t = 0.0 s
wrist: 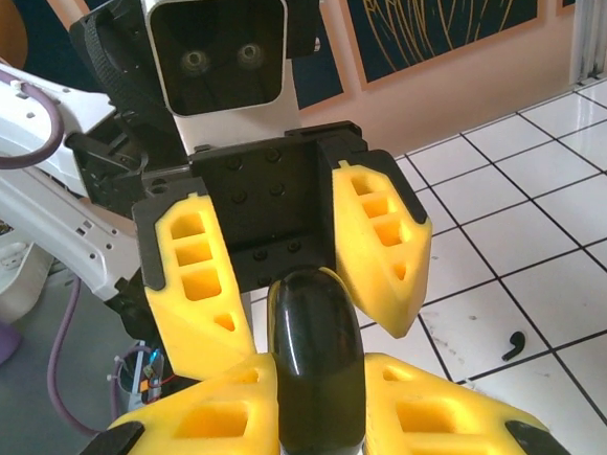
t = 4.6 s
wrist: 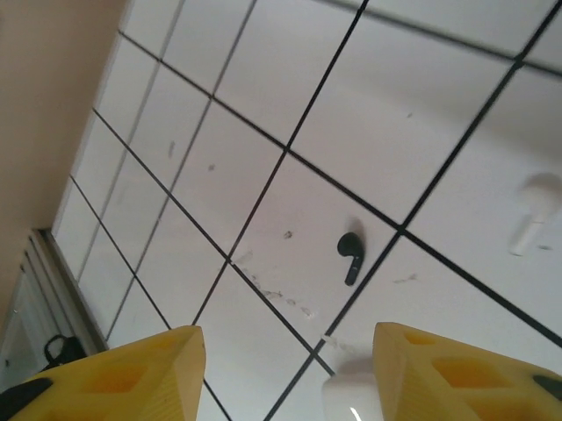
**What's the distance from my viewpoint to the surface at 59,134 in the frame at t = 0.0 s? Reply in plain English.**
That's 26.5 cm.

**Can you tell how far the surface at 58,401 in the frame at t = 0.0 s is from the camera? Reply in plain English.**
Its depth is about 38.4 cm.

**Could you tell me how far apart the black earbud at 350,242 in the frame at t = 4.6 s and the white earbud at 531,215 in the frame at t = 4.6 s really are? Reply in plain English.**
About 9.1 cm apart.

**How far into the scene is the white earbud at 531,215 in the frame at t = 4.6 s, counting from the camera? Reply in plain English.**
Roughly 16.0 cm from the viewpoint.

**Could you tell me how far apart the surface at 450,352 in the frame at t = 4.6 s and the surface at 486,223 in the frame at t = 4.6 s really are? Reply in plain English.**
About 12.3 cm.

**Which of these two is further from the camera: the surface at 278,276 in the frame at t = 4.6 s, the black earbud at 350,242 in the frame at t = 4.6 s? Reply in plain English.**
My answer is the surface at 278,276 in the frame at t = 4.6 s.

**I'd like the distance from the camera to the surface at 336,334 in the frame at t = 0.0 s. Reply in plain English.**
I'd estimate 8.5 cm.

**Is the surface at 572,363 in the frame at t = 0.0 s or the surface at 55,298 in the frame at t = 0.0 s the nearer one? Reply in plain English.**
The surface at 572,363 in the frame at t = 0.0 s, I think.

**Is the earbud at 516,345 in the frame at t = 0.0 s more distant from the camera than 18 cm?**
yes

